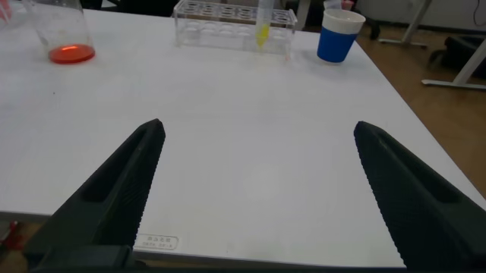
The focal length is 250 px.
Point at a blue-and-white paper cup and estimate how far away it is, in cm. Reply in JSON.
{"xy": [343, 22], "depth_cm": 44.3}
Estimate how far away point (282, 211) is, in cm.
25.4
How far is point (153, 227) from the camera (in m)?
0.23
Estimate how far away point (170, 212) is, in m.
0.24
